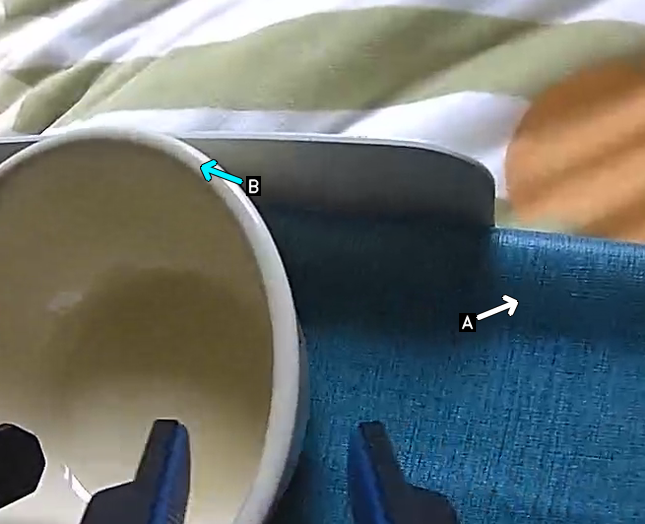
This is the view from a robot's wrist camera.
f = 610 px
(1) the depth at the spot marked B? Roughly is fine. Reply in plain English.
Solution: Close to 117 millimetres.
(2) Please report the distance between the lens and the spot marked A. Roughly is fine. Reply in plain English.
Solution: It's about 150 millimetres away.
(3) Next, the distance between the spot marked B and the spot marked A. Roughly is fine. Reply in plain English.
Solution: Estimated: 85 millimetres.
